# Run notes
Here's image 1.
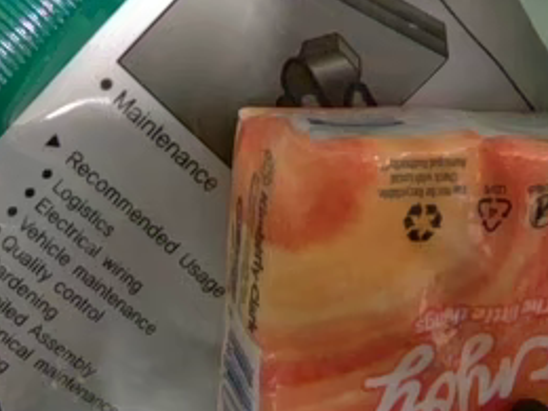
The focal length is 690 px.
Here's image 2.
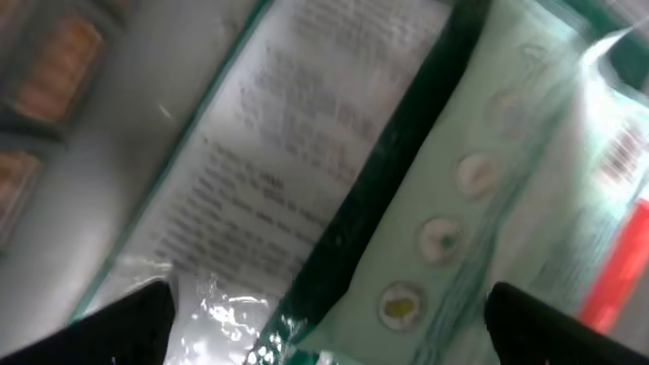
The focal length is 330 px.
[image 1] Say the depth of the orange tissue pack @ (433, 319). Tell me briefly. Maybe 0.081 m.
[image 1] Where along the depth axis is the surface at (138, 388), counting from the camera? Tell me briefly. Approximately 0.104 m.
